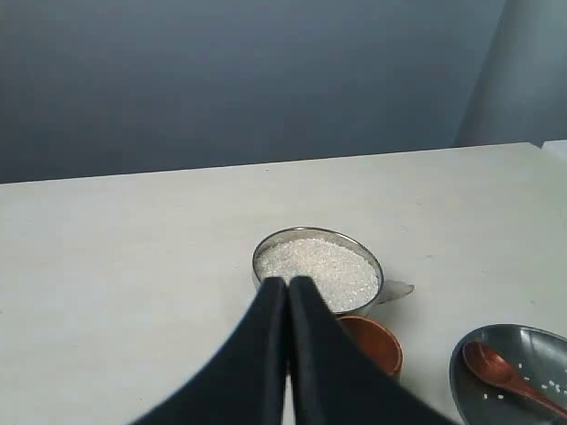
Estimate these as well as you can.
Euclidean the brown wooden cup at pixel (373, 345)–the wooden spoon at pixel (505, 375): 15.8 cm
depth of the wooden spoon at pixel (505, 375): 46.5 cm
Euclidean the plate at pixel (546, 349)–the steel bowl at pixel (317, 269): 25.4 cm
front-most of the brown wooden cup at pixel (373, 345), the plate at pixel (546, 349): The brown wooden cup
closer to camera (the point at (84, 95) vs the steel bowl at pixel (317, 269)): The steel bowl at pixel (317, 269)
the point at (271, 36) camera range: 88.0 cm
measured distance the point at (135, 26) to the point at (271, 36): 25.4 cm
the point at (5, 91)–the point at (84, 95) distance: 12.9 cm
